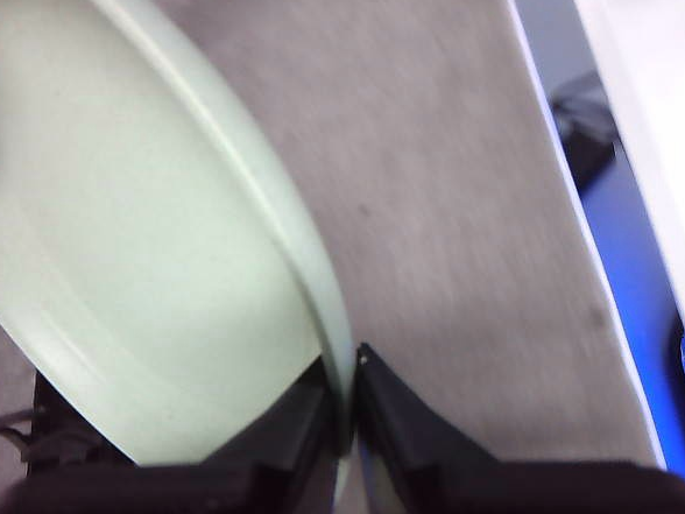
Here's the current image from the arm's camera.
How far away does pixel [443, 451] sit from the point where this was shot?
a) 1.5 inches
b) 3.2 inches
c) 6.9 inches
b) 3.2 inches
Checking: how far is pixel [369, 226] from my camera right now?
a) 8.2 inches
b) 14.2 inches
b) 14.2 inches
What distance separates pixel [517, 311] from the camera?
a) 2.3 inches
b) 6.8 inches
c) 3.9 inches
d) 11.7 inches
d) 11.7 inches
